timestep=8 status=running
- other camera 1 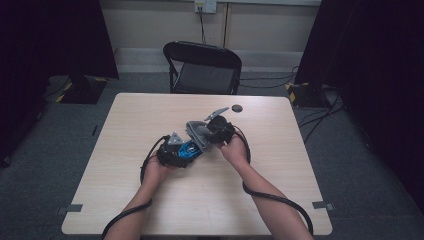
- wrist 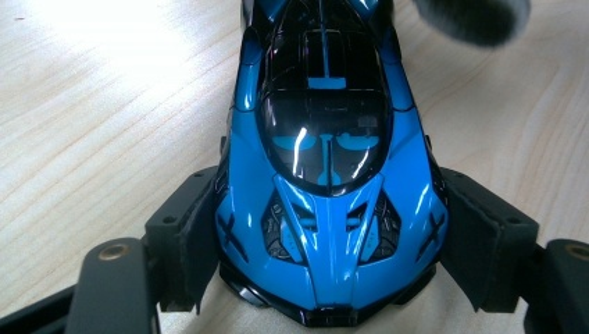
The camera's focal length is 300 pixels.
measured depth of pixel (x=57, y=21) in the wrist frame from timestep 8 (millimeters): 164
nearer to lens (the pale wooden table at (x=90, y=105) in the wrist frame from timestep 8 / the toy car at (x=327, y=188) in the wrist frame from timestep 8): toy car
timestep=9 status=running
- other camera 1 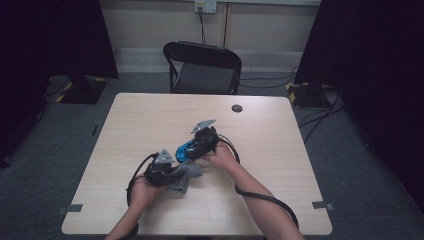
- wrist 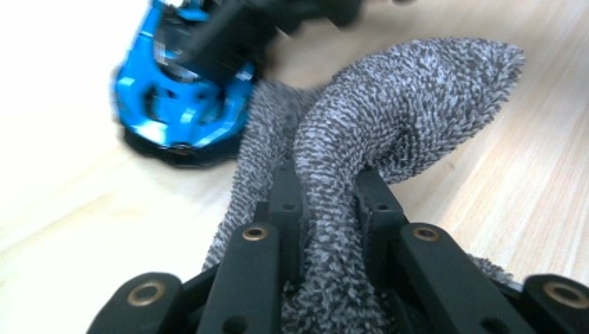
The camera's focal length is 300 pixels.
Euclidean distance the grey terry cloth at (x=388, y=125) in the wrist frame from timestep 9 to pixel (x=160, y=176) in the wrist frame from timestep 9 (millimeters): 104
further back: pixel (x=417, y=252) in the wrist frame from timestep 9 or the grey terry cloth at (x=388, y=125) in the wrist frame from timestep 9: grey terry cloth at (x=388, y=125) in the wrist frame from timestep 9
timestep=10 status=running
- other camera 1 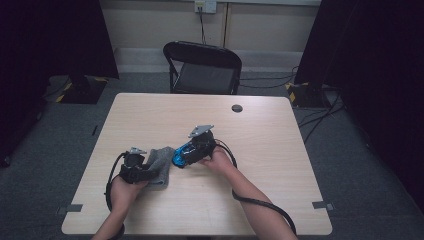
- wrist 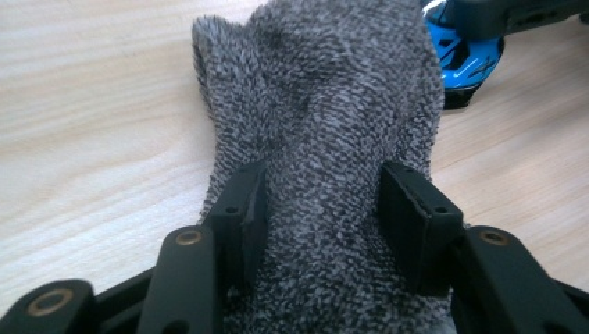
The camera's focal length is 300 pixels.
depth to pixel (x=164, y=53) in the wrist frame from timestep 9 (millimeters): 143
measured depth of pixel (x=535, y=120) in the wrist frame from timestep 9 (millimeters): 177
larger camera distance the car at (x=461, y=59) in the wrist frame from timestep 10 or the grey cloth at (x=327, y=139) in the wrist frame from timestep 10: car
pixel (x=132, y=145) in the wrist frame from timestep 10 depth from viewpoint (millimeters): 123
